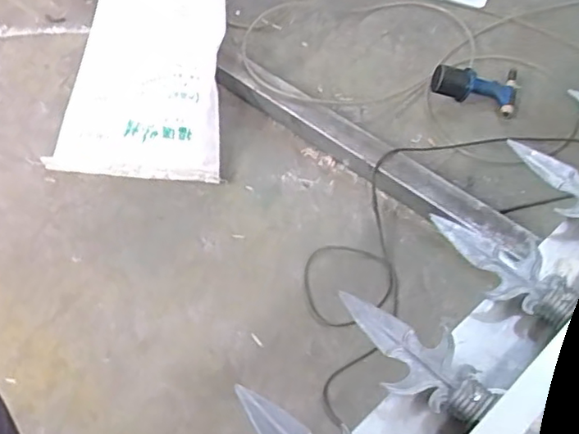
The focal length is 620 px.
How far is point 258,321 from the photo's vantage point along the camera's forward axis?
1.256 m

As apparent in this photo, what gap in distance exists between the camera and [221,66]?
1502 millimetres

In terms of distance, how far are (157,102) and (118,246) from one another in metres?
0.346

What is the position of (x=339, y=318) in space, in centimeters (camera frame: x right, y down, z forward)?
(10.3, 20.8, 125.6)

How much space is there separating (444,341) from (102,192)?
110.9 centimetres

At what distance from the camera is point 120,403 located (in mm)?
1207

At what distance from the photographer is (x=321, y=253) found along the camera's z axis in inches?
52.21

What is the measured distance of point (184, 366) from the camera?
48.59 inches

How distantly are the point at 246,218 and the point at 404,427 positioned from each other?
908 mm

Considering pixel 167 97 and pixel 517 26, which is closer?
pixel 167 97

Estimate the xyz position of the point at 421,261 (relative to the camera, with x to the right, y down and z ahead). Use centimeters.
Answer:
(28.0, 9.5, 131.6)

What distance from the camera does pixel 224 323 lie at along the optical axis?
4.100ft

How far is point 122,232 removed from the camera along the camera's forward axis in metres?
1.420

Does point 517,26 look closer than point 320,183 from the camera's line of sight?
No

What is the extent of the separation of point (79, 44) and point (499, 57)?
1.166 meters

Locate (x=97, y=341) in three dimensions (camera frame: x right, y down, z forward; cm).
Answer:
(-39.8, 25.7, 127.8)

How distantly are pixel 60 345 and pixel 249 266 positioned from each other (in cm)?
42.3

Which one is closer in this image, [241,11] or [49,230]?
[49,230]

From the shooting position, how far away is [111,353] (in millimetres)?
1261

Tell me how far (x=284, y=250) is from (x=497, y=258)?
774 millimetres

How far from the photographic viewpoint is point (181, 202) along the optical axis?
144.7 centimetres
